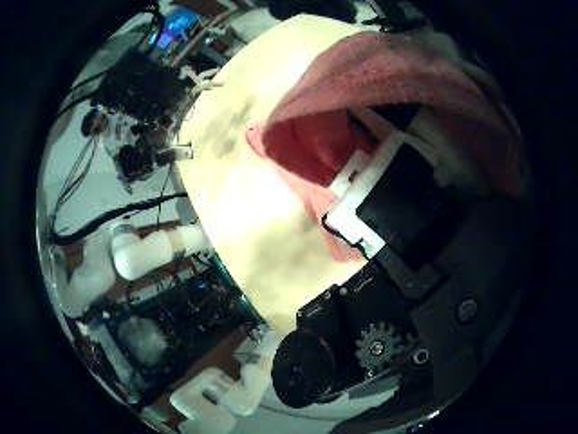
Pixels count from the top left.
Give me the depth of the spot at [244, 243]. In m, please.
0.326m
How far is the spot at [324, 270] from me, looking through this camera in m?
0.252m
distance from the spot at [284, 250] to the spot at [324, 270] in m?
0.091m
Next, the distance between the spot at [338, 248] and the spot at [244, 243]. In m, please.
0.218m
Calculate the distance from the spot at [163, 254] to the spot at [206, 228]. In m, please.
0.149m
